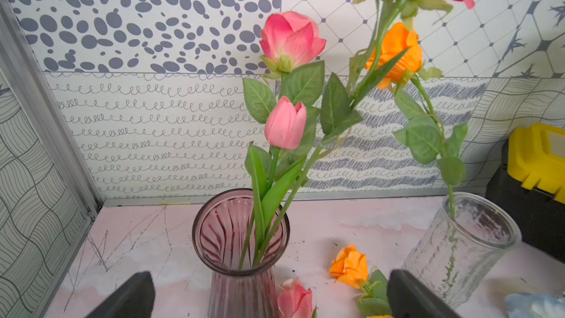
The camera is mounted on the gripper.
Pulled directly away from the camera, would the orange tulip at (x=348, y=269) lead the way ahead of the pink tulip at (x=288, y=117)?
Yes.
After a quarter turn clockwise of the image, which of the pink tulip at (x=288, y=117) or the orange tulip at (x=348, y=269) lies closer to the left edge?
The orange tulip.
